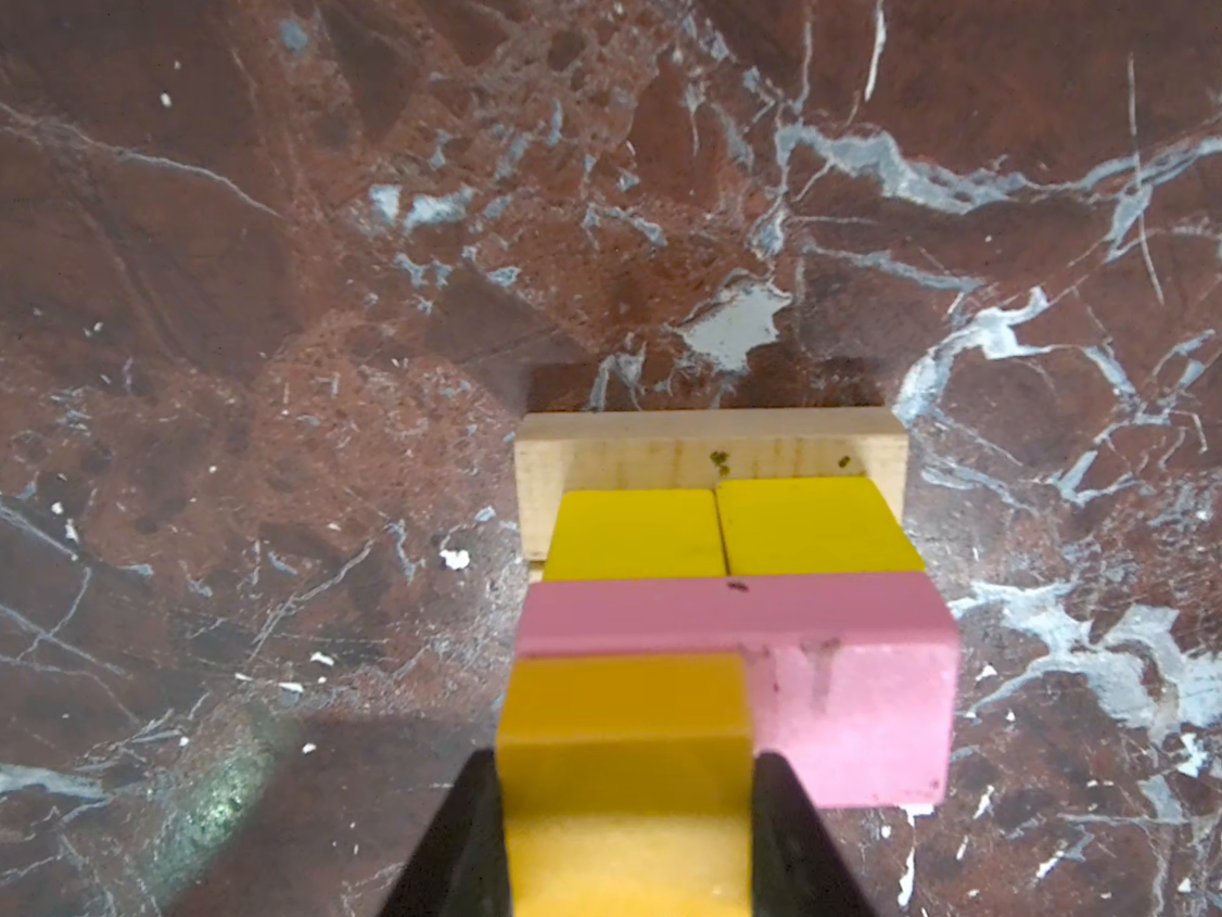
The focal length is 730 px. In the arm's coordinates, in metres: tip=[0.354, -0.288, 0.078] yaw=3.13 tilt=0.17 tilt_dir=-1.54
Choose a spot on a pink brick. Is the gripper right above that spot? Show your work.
Pink brick: pixel (741, 619)
Where the gripper would land: (632, 806)
Error right in the picture ≈ 0.016 m
Error up in the picture ≈ 0.017 m
Picture right, in the arm's axes = (cos(yaw), sin(yaw)) = (cos(3.13), sin(3.13)) = (-1.000, 0.012)
Picture up, in the arm's axes = (-sin(yaw), cos(yaw)) = (-0.012, -1.000)
Move = error right × picture right + error up × picture up = 0.016 × (-1.000, 0.012) + 0.017 × (-0.012, -1.000) = (-0.016, -0.017) m
Goal = tip + move = (0.354, -0.288) + (-0.016, -0.017) = (0.338, -0.305) m
Distance to move = √((-0.016)² + (-0.017)²) = 0.023 m
Lined up (within 0.02 m)? 0.023 ≥ 0.02, so no
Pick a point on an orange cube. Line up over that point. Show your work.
Orange cube: pixel (621, 749)
Where the gripper would land: (632, 806)
Error right in the picture ≈ -0.001 m
Error up in the picture ≈ 0.013 m
Picture right, in the arm's axes = (cos(yaw), sin(yaw)) = (cos(3.13), sin(3.13)) = (-1.000, 0.012)
Picture up, in the arm's axes = (-sin(yaw), cos(yaw)) = (-0.012, -1.000)
Move = error right × picture right + error up × picture up = -0.001 × (-1.000, 0.012) + 0.013 × (-0.012, -1.000) = (0.001, -0.013) m
Goal = tip + move = (0.354, -0.288) + (0.001, -0.013) = (0.355, -0.301) m
Distance to move = √(0.001² + (-0.013)²) = 0.013 m
Lined up before the move (within 0.02 m)? 0.013 < 0.02, so yes
